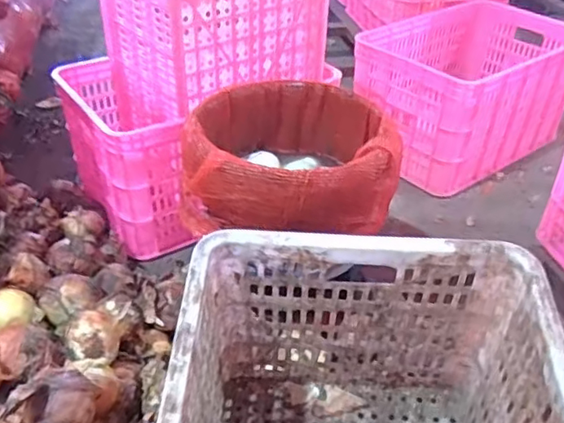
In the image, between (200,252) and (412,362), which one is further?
(412,362)

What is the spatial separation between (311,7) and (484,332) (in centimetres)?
76.4

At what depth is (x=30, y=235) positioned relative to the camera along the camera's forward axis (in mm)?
1039

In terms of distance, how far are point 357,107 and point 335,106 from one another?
3.8 centimetres

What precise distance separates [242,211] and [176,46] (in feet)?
1.235

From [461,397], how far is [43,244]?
2.404 ft

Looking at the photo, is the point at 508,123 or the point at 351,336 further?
the point at 508,123

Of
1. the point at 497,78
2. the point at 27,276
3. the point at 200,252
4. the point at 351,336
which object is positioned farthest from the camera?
the point at 497,78

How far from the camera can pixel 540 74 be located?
1.472m

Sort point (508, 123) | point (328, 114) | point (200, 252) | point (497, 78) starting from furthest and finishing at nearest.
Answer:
point (508, 123) > point (497, 78) > point (328, 114) > point (200, 252)

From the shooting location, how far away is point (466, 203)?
1.370 meters

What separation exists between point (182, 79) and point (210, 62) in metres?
0.063

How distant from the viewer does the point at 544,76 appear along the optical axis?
1.485m

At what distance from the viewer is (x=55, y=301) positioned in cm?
94.7

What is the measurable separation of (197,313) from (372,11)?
1.544m

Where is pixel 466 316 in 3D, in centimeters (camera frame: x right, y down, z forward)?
(21.7, 12.4, 69.3)

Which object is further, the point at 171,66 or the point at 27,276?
the point at 171,66

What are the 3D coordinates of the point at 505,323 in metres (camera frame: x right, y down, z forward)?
(0.248, 0.125, 0.654)

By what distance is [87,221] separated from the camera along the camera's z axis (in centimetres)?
111.0

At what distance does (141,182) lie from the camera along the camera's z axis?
3.721ft

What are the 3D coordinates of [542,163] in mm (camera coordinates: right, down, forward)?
(669, -121, 1553)

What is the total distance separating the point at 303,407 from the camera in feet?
2.549

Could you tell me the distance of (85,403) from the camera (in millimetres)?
695
